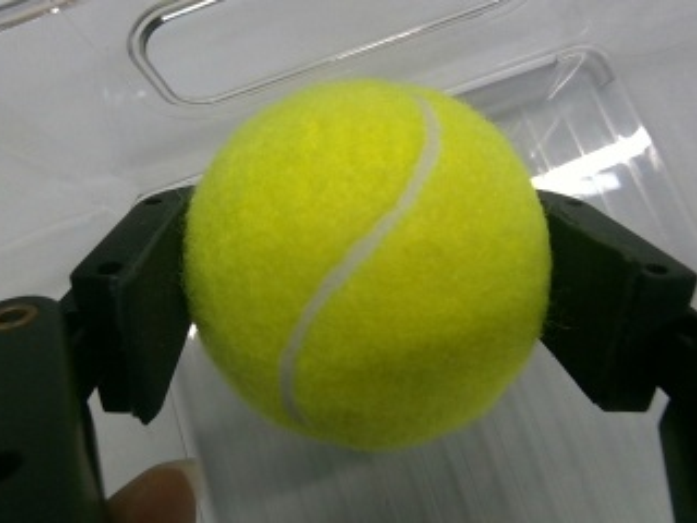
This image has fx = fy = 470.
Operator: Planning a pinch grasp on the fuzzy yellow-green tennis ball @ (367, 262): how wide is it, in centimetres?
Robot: 6.8
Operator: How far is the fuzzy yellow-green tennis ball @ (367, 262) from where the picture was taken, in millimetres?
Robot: 73
